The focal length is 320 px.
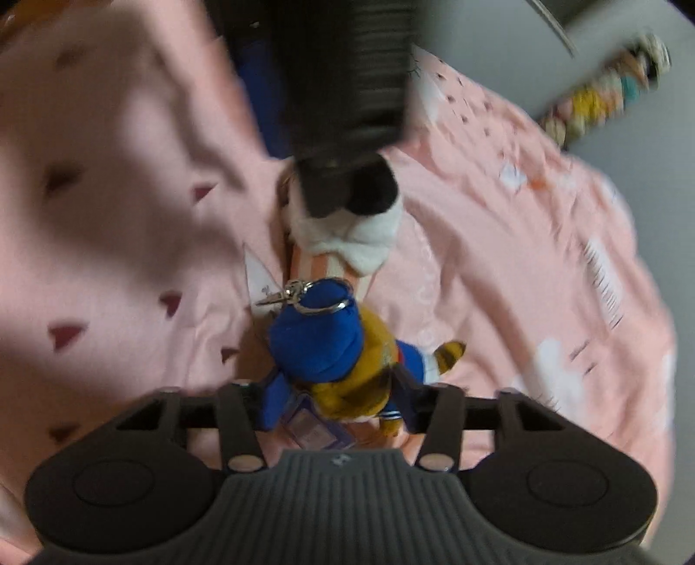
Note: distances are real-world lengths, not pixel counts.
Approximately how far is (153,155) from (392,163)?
220mm

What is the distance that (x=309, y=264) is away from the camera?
18.4 centimetres

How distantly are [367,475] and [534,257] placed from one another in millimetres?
365

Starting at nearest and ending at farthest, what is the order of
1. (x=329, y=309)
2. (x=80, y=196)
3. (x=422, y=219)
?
(x=80, y=196) → (x=329, y=309) → (x=422, y=219)

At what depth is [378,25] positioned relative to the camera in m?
0.041

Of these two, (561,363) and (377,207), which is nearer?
(377,207)

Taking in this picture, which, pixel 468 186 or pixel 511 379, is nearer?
pixel 511 379

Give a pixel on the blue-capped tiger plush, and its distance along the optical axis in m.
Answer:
(334, 361), 0.122 m

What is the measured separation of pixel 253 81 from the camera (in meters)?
0.096

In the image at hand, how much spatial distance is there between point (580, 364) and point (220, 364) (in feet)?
1.301

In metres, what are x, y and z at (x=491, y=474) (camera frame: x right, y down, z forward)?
(0.027, 0.034, 0.048)

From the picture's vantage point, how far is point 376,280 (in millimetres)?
237

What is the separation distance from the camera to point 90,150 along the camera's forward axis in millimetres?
77

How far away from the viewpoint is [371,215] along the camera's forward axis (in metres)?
0.156

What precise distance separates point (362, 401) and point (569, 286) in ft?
1.418

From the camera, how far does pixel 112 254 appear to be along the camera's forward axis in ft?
0.300

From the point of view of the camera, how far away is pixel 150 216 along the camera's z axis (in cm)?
10.8

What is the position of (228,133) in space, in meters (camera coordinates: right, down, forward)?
(-0.066, -0.091, 0.164)
